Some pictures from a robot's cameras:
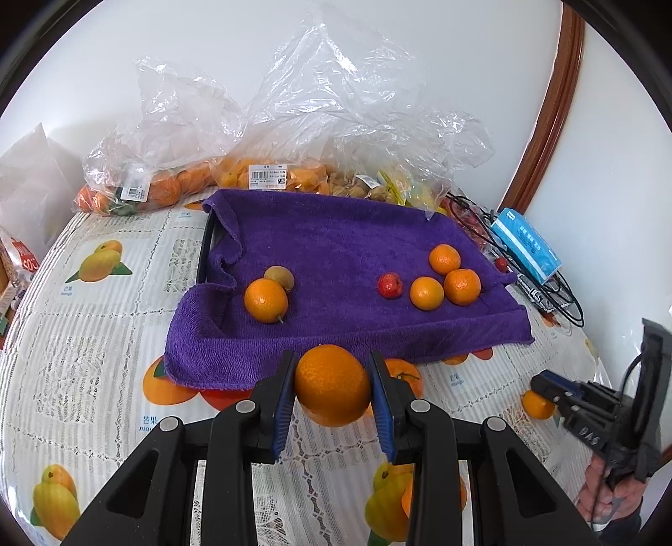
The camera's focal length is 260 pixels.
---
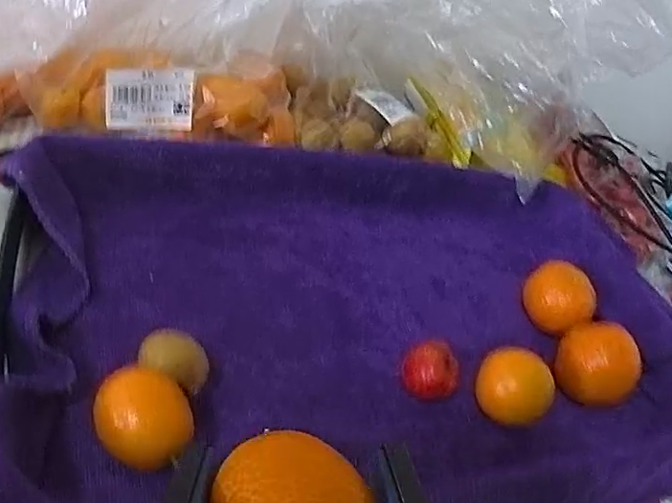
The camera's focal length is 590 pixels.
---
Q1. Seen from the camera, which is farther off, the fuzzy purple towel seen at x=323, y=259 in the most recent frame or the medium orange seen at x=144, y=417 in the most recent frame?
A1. fuzzy purple towel

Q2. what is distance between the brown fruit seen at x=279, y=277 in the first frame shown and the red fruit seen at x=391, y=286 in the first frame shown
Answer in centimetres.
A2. 10.3

